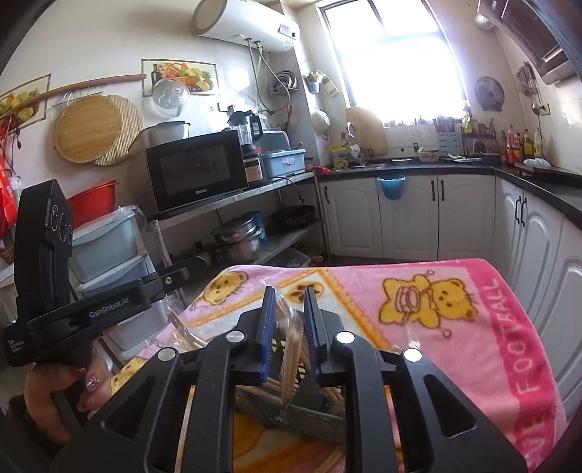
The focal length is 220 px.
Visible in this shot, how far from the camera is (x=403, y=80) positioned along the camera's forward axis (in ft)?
4.613

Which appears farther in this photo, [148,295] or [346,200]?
[346,200]

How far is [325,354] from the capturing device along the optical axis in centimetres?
7.9

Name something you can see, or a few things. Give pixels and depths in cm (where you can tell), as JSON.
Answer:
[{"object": "slotted utensil basket", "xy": [312, 422], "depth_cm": 15.8}, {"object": "pink blanket", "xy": [473, 327]}]

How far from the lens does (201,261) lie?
0.570 feet

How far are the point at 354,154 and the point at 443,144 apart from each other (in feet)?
2.519

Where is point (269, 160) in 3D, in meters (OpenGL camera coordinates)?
(-0.113, 0.461, -1.252)

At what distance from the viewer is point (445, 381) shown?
52mm

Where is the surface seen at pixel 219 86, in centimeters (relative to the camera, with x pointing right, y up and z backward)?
(-49.3, 108.0, -125.3)

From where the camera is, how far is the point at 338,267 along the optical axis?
0.599 m

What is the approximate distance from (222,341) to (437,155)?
5.835 feet

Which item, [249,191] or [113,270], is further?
[249,191]

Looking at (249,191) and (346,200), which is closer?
(249,191)

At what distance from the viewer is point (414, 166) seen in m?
1.209

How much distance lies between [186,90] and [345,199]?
126.9 cm

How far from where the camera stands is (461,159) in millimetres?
1134

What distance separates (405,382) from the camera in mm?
60

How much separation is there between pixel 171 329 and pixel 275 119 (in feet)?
5.817
